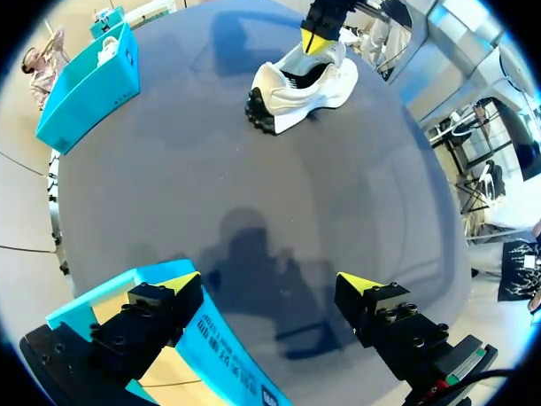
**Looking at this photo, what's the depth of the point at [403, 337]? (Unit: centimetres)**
I'd estimate 3.8 centimetres.

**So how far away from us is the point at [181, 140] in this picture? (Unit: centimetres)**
The point at [181, 140] sits about 30.0 centimetres away.

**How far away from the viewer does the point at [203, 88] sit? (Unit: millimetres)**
Close to 329 millimetres.

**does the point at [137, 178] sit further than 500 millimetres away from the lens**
nope

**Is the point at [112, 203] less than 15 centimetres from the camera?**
nope

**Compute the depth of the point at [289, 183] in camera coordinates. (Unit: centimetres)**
About 30.1 centimetres from the camera.

